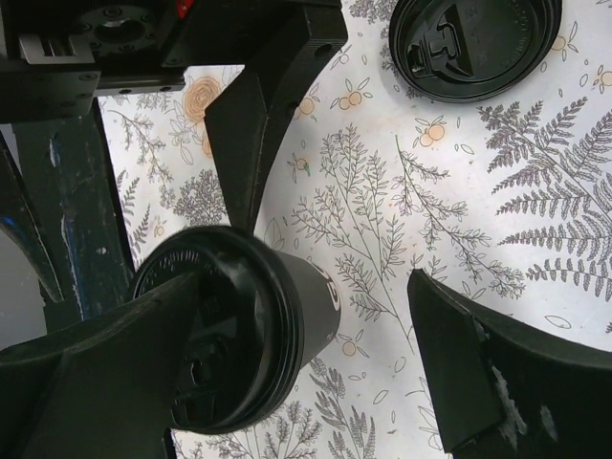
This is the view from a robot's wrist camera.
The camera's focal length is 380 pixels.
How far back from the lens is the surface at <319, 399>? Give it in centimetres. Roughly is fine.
25
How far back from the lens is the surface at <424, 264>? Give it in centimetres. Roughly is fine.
23
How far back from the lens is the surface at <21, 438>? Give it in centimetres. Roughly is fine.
6
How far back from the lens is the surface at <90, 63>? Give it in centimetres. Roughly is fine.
14
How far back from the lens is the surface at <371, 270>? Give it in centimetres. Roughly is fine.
25
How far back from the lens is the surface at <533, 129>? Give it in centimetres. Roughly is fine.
21
